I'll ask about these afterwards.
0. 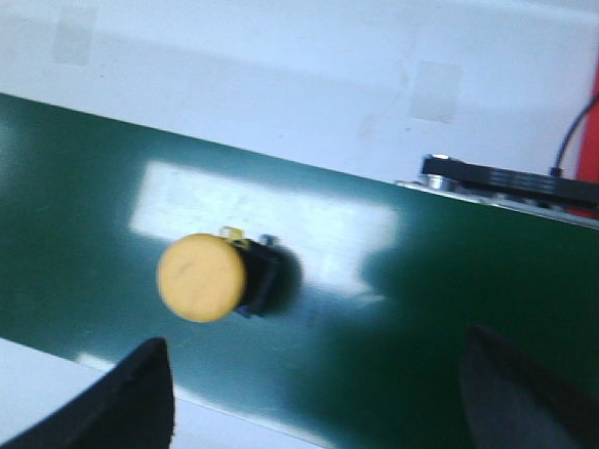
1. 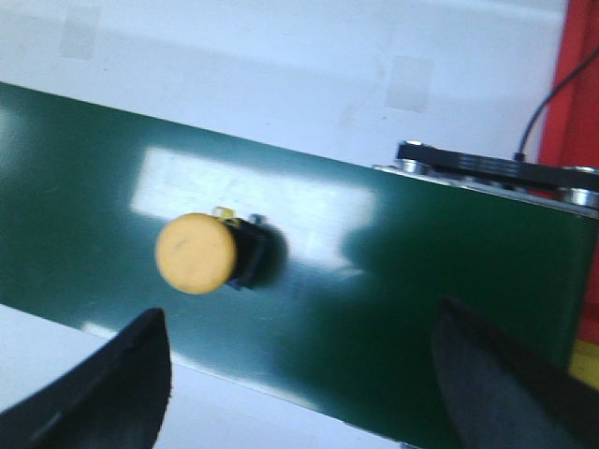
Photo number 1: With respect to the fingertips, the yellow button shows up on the left side of the frame.
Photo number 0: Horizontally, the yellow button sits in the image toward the left.
